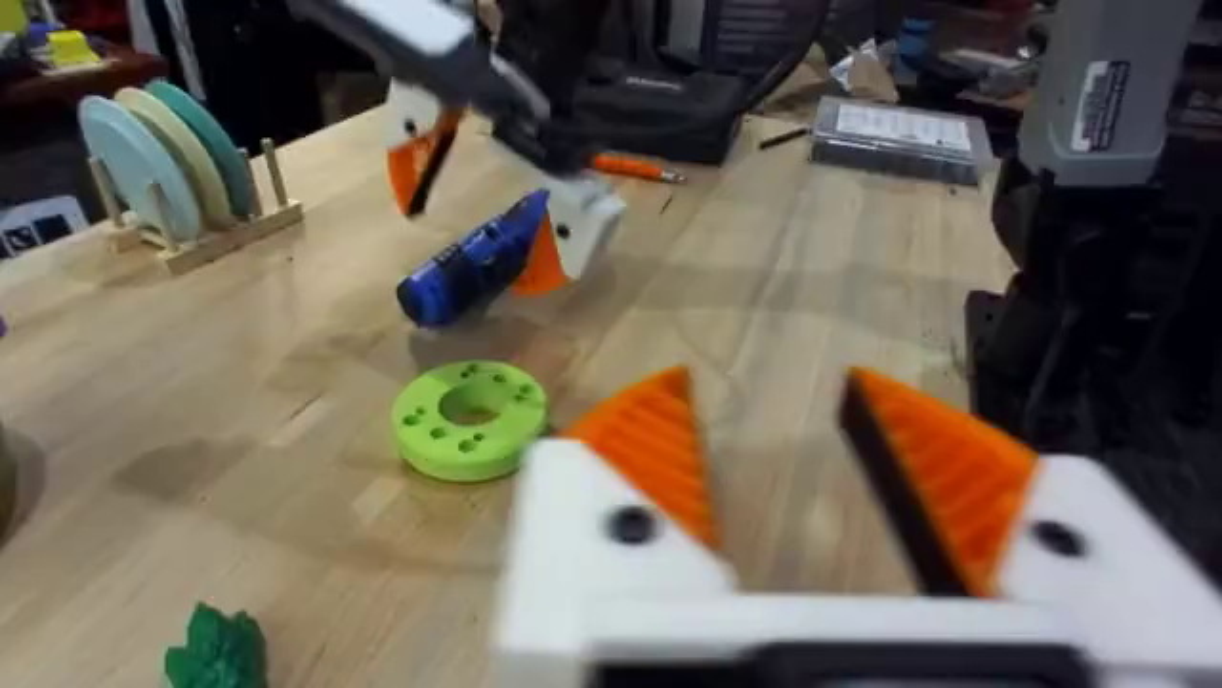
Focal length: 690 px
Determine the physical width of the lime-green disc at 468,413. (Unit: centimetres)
8.4
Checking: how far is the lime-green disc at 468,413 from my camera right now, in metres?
0.416
